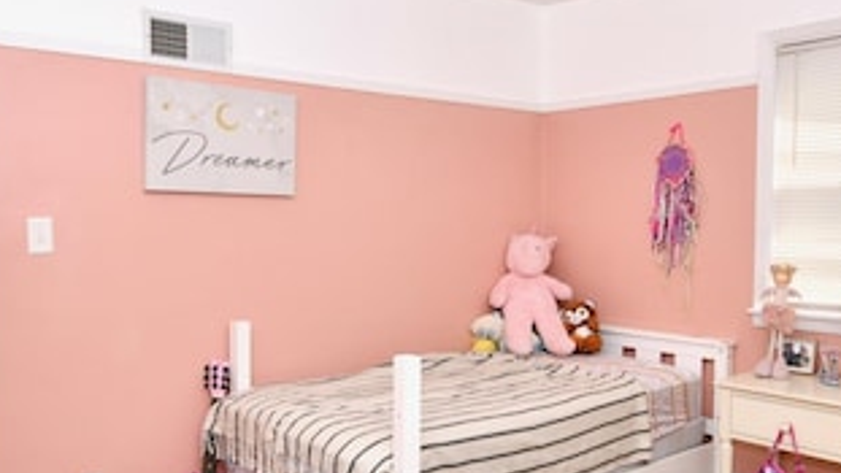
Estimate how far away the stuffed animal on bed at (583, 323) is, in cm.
399.4
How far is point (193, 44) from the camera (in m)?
3.041
